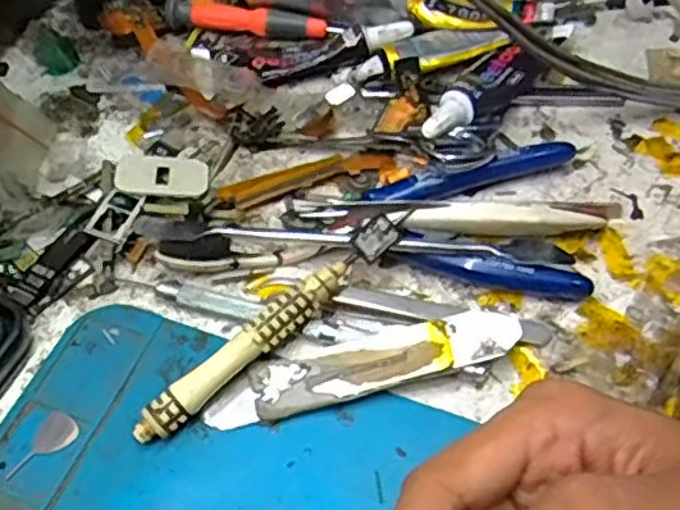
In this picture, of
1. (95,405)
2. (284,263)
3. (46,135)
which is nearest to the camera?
(95,405)

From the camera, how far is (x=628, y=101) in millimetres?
340

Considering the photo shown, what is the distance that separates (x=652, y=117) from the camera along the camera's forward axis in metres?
0.339

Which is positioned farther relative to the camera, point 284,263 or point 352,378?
point 284,263

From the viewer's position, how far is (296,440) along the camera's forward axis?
260 mm

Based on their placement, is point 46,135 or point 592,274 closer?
point 592,274

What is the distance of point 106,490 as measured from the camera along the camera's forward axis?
0.256 metres

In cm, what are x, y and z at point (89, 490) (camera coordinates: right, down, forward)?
(-8.5, 8.0, 25.7)

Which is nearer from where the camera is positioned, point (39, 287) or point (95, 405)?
point (95, 405)

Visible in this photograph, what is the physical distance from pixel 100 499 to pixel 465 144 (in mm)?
199

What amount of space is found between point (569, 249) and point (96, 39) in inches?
10.51

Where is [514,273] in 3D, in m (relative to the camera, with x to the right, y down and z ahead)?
(0.067, 0.007, 0.282)

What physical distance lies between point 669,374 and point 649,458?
98 mm

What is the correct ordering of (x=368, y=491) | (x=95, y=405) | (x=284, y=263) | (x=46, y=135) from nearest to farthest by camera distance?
(x=368, y=491), (x=95, y=405), (x=284, y=263), (x=46, y=135)

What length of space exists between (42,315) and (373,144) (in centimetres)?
15.5

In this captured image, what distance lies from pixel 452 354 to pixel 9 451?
16.0 cm

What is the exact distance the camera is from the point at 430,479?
0.557ft

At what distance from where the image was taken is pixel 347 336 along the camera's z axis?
277 millimetres

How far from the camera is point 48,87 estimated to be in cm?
38.1

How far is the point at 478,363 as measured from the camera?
0.262 m

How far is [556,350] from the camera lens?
0.273 metres

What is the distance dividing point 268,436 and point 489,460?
0.108 m

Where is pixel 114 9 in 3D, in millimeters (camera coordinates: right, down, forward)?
(-114, -125, 383)
